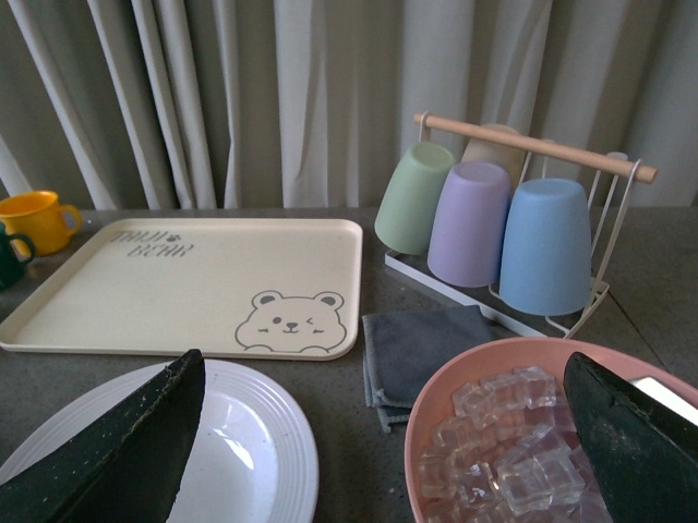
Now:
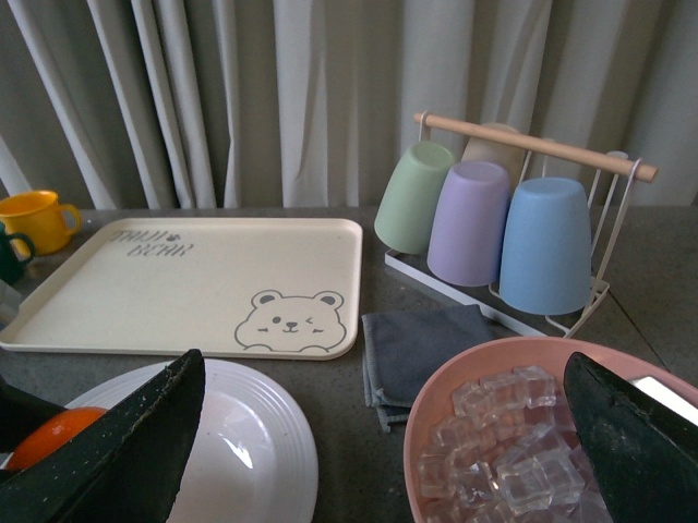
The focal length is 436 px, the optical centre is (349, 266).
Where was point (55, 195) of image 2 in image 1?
[55, 195]
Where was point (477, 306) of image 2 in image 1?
[477, 307]
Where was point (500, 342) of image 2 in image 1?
[500, 343]
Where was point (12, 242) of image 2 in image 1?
[12, 242]
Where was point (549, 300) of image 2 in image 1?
[548, 300]
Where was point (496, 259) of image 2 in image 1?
[496, 260]
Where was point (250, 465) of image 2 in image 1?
[250, 466]
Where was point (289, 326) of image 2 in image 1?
[289, 326]
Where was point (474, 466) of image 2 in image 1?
[475, 467]
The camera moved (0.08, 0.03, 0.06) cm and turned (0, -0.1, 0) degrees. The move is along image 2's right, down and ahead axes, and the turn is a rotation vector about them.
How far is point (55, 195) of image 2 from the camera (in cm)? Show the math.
In image 1: (55, 195)
Lens distortion: small
Without the rotation = (55, 195) rotated by (0, 0.1, 0) degrees = (56, 195)
Shift in x = 56 − 55 = 1 px, too small to triangulate
Depth by eye ≈ 59.7 cm
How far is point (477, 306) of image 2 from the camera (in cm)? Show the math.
In image 1: (477, 307)
Lens distortion: small
Without the rotation = (477, 307) rotated by (0, 0.1, 0) degrees = (478, 307)
Shift in x = 478 − 477 = 1 px, too small to triangulate
Depth by eye ≈ 44.2 cm
